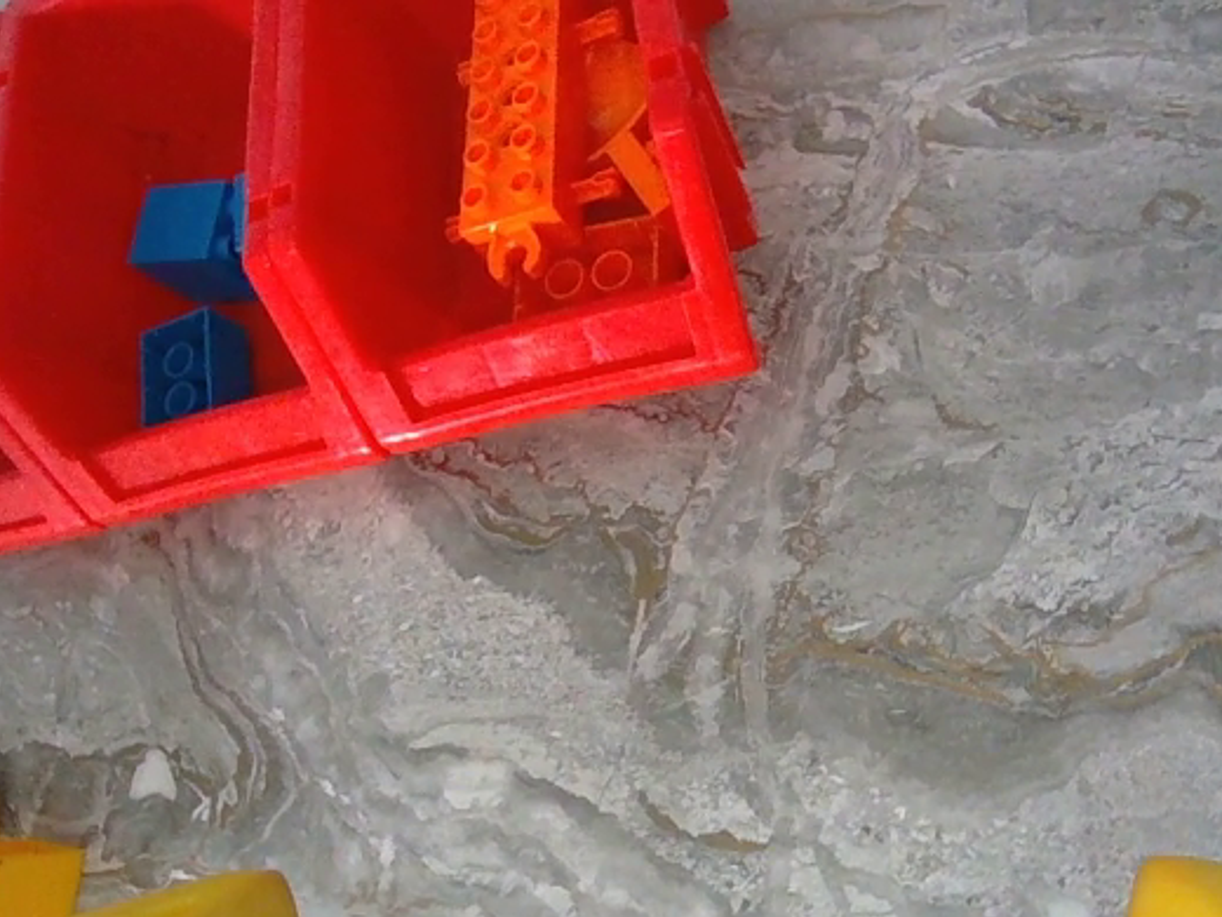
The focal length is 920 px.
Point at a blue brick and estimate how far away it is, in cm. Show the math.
Position in the image: (196, 358)
Endpoints: (143, 377), (247, 347)
Span in pixels = sqrt((247 - 143)^2 + (377 - 347)^2) = 108 px
Physical span: about 3.8 cm
Distance = focal length * physical span / span in pixels = 920 * 3.8 / 108 = 32.4 cm
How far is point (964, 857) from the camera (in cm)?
23.2
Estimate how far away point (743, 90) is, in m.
0.305
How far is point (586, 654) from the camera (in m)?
0.279
